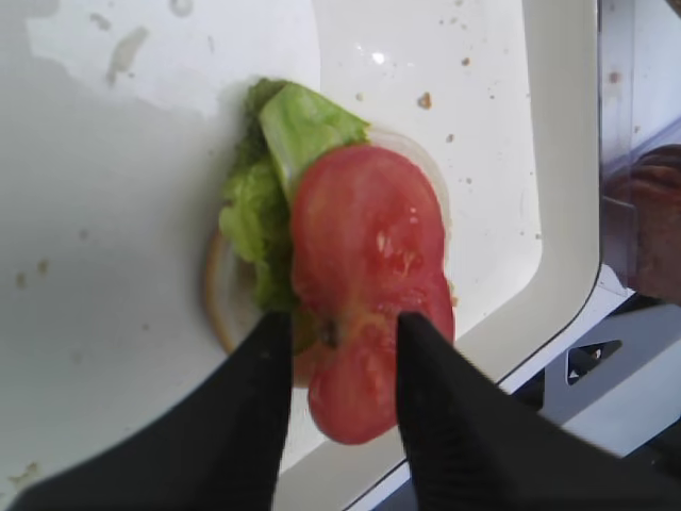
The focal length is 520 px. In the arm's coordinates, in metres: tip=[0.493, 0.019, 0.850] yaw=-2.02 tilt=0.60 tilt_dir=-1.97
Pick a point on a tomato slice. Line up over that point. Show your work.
Tomato slice: at (367, 267)
Going straight down, the gripper lands at: (309, 322)
Offset right in the image ≈ 0.012 m
Offset up in the image ≈ 0.015 m
Image right, in the arm's axes = (cos(yaw), sin(yaw)) = (cos(-2.02), sin(-2.02)) = (-0.434, -0.901)
Image up, in the arm's axes = (-sin(yaw), cos(yaw)) = (0.901, -0.434)
Move = offset right * image right + offset up * image up = 0.012 * (-0.434, -0.901) + 0.015 * (0.901, -0.434) = (0.008, -0.017) m
New position = tip + move = (0.493, 0.019) + (0.008, -0.017) = (0.501, 0.002) m
Distance to move = sqrt(0.008^2 + (-0.017)^2) = 0.019 m
Already lined up (within 0.02 m)? 0.019 < 0.02, so yes
